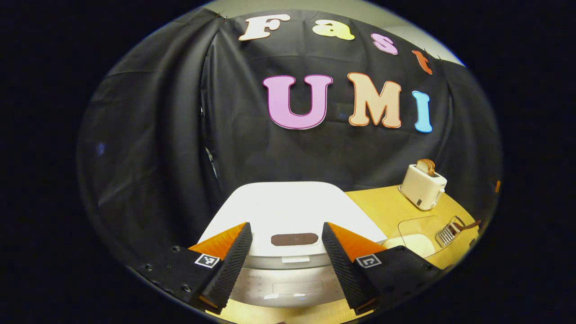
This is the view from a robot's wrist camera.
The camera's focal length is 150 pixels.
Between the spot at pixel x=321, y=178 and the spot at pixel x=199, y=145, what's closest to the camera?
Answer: the spot at pixel x=199, y=145
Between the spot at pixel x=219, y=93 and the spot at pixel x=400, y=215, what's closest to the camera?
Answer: the spot at pixel x=400, y=215
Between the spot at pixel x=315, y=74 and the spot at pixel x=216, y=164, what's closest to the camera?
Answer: the spot at pixel x=315, y=74
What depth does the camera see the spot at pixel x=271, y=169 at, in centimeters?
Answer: 65.2 cm
